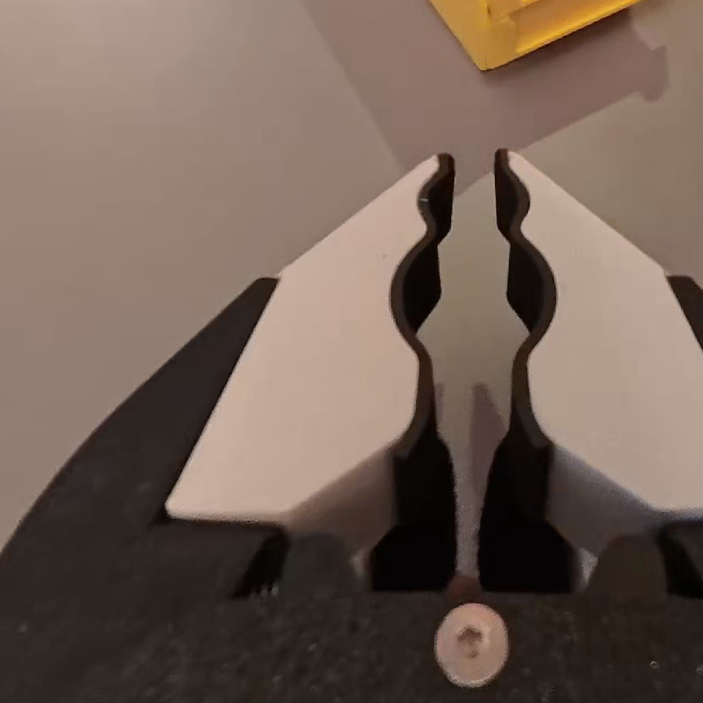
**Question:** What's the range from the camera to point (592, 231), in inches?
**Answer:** 3.9 in

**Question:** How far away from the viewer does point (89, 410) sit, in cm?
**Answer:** 23.8 cm

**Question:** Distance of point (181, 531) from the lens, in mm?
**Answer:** 72 mm

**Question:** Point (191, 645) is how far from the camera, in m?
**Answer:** 0.060 m

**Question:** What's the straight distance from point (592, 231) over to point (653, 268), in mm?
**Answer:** 14 mm

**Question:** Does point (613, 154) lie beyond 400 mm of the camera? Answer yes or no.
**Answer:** no

